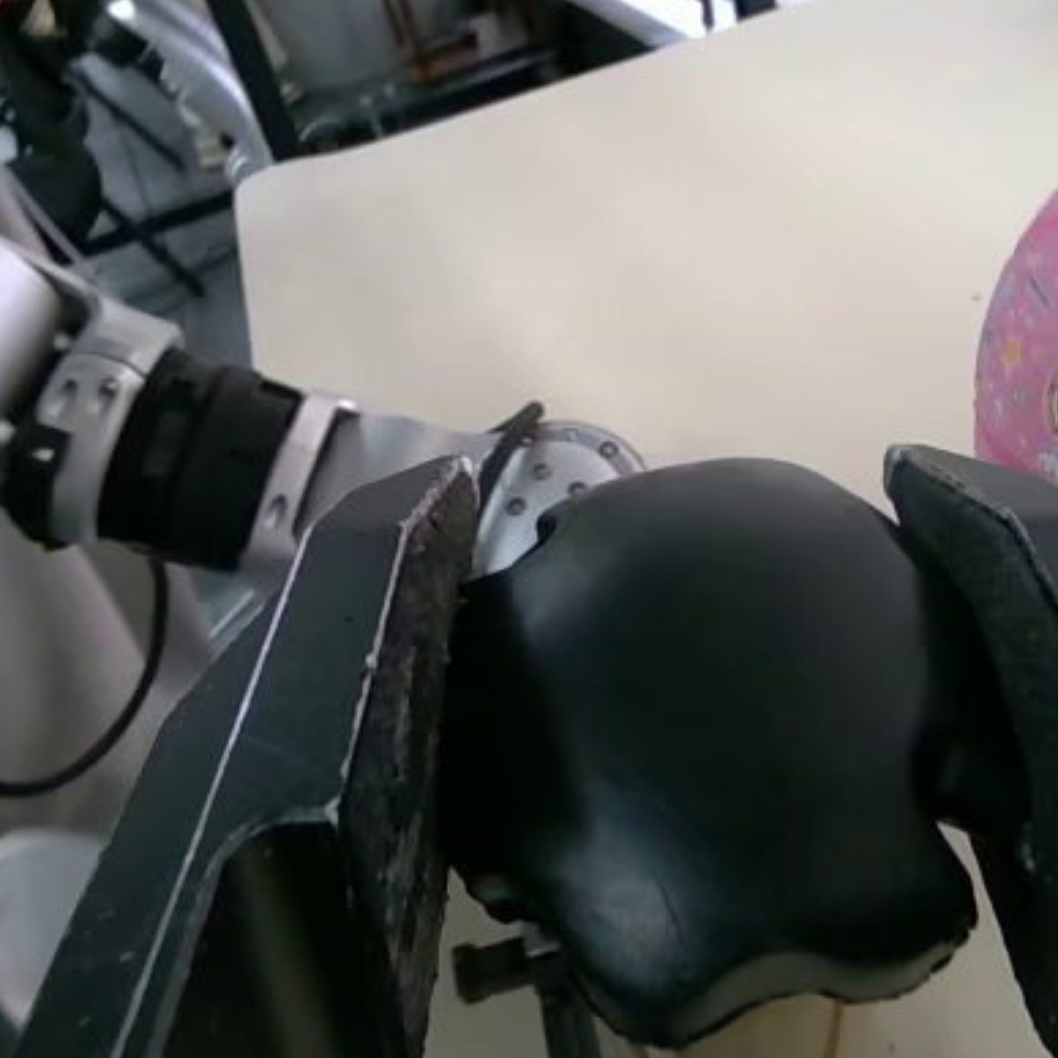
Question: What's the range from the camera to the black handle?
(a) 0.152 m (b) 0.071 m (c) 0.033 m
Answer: (b)

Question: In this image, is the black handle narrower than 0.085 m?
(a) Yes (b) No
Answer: (a)

